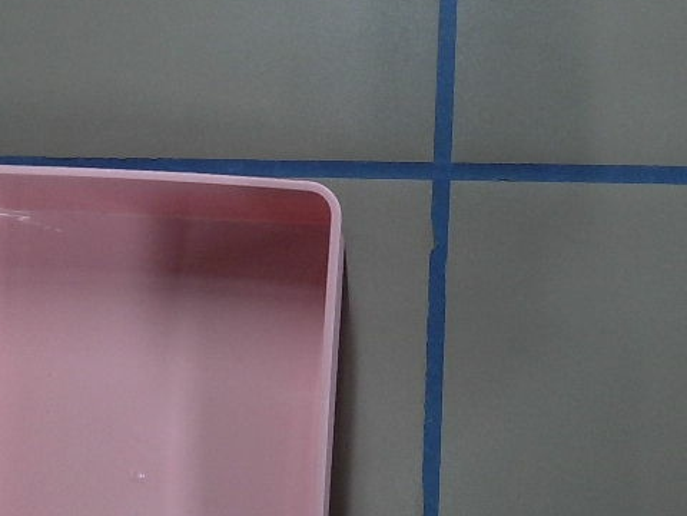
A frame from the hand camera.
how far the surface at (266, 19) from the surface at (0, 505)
33.4 centimetres

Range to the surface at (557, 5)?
37.8 centimetres

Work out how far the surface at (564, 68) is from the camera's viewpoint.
37.7 centimetres

